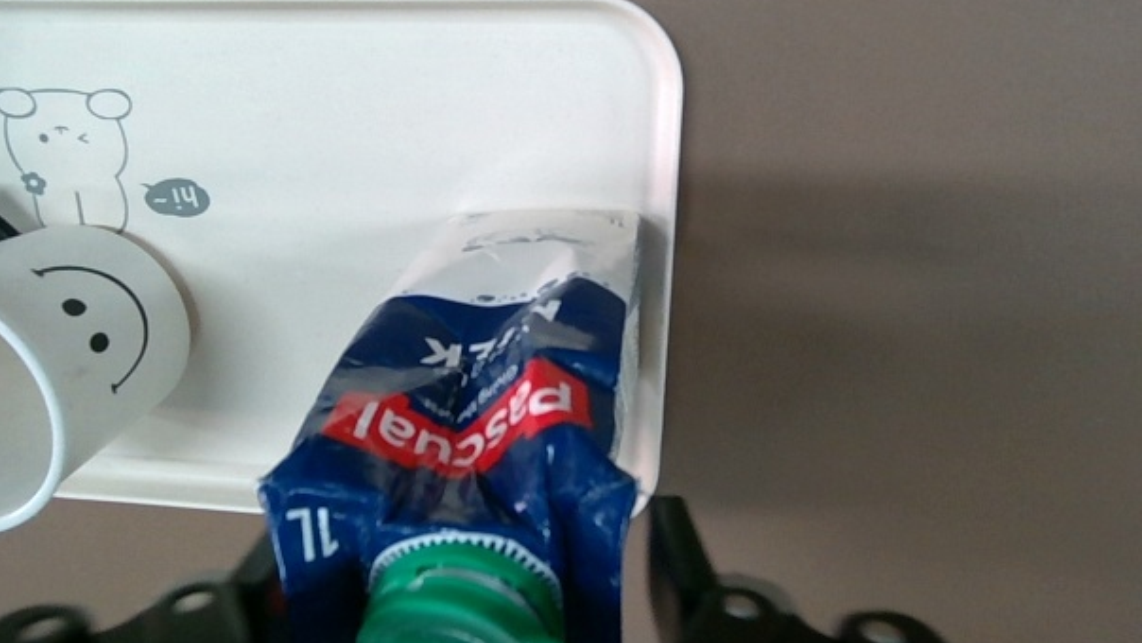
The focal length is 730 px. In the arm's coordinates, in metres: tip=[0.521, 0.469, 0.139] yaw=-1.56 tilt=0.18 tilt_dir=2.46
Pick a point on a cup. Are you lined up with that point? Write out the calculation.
Cup: pixel (59, 324)
Going straight down, the gripper lands at: (550, 321)
Offset right in the image ≈ -0.162 m
Offset up in the image ≈ 0.018 m
Image right, in the arm's axes = (cos(yaw), sin(yaw)) = (cos(-1.56), sin(-1.56)) = (0.011, -1.000)
Image up, in the arm's axes = (-sin(yaw), cos(yaw)) = (1.000, 0.011)
Move = offset right · image right + offset up · image up = -0.162 · (0.011, -1.000) + 0.018 · (1.000, 0.011) = (0.016, 0.162) m
New position = tip + move = (0.521, 0.469) + (0.016, 0.162) = (0.537, 0.631) m
Length of the move = √(0.016² + 0.162²) = 0.163 m
Lined up (within 0.02 m)? 0.163 ≥ 0.02, so no
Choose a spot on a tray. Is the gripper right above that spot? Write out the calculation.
Tray: pixel (286, 140)
Going straight down, the gripper lands at: (550, 321)
Offset right in the image ≈ -0.105 m
Offset up in the image ≈ 0.074 m
Image right, in the arm's axes = (cos(yaw), sin(yaw)) = (cos(-1.56), sin(-1.56)) = (0.011, -1.000)
Image up, in the arm's axes = (-sin(yaw), cos(yaw)) = (1.000, 0.011)
Move = offset right · image right + offset up · image up = -0.105 · (0.011, -1.000) + 0.074 · (1.000, 0.011) = (0.073, 0.106) m
New position = tip + move = (0.521, 0.469) + (0.073, 0.106) = (0.594, 0.575) m
Length of the move = √(0.073² + 0.106²) = 0.129 m
Lined up (within 0.02 m)? 0.129 ≥ 0.02, so no
